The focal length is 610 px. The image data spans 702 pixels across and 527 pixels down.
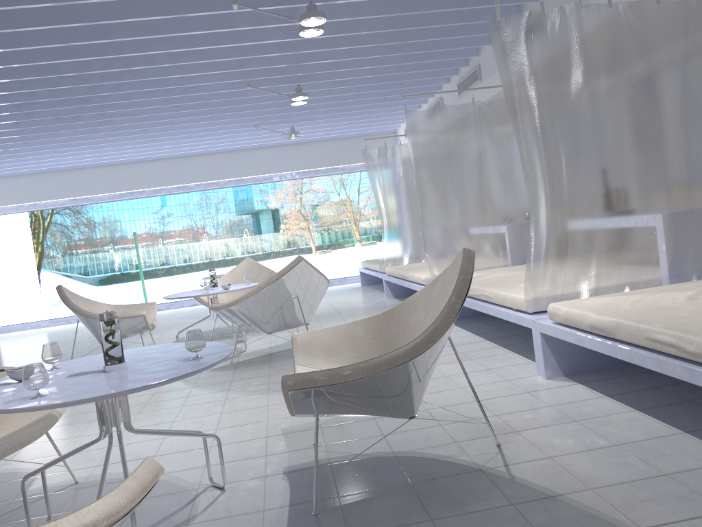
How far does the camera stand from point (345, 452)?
244cm

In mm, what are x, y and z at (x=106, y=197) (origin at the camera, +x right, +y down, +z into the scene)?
(-3975, -1065, 9889)

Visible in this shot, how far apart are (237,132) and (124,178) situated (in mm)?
2423

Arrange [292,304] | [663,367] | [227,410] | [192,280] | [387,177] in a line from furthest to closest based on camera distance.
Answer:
[192,280] > [387,177] > [292,304] > [227,410] > [663,367]

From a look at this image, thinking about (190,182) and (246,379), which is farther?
(190,182)

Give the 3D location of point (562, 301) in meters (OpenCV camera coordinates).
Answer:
(1.04, 0.19, 2.98)

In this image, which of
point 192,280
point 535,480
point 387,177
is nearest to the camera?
point 535,480

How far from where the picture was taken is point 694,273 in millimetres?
3246

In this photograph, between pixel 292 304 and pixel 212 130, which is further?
pixel 212 130

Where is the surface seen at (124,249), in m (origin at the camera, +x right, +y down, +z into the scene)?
(-4.30, -0.27, 11.53)

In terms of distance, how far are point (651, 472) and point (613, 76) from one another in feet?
6.87

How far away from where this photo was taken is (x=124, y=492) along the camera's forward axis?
1085mm

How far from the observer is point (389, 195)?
7.50 m

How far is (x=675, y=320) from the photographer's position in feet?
7.25

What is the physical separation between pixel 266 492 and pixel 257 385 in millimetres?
1686

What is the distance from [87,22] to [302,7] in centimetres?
150

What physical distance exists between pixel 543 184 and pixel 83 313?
3.67 metres

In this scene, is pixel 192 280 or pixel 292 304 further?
pixel 192 280

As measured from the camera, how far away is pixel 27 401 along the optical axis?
5.40 feet

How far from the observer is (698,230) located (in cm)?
327

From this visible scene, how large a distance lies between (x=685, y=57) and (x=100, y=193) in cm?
871

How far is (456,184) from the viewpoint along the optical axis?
17.5 feet

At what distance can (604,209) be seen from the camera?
10.3ft
